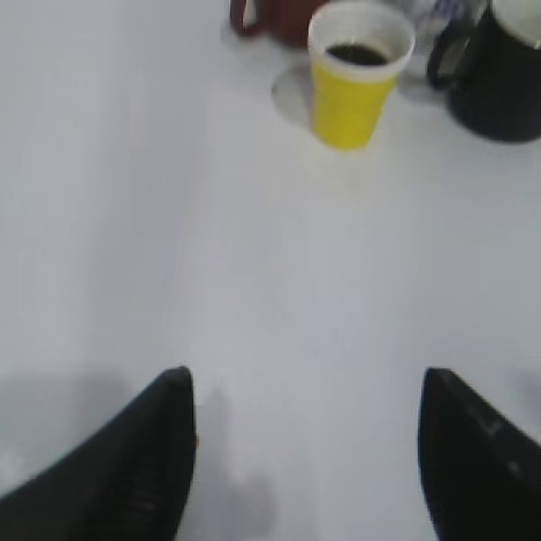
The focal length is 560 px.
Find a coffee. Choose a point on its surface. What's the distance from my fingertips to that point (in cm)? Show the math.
Where the fingertips would meet: pixel (306, 424), depth ≈ 12.0 cm
Coffee: pixel (358, 52), depth ≈ 40.6 cm
Forward = object depth − fingertip depth = 40.6 − 12.0 = 28.6 cm
Right of the fingertips ≈ 4.4 cm
Down from the fingertips ≈ -18.2 cm
Distance = √(forward² + right² + down²) = √(28.6² + 4.4² + (-18.2)²) = 34.2 cm
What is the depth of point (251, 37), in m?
0.474
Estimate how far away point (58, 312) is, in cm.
33.8
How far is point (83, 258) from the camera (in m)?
0.360
